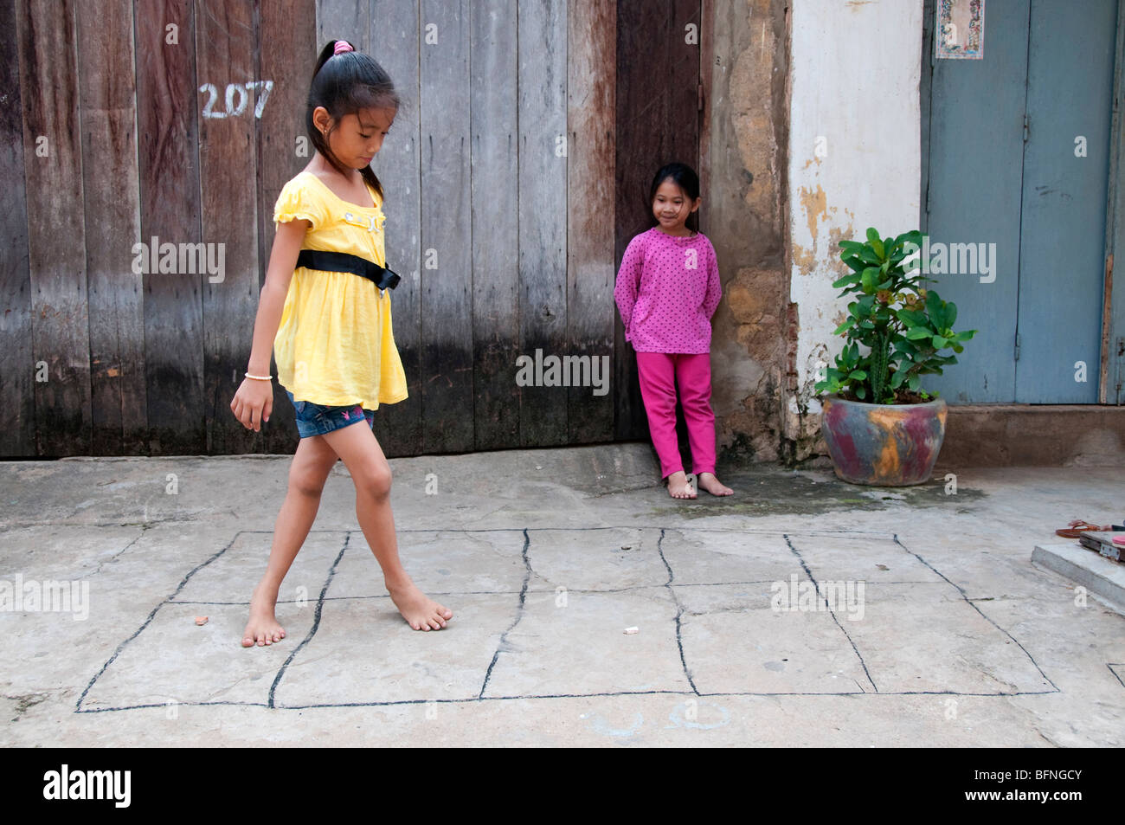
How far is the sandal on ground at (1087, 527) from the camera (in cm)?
314.3
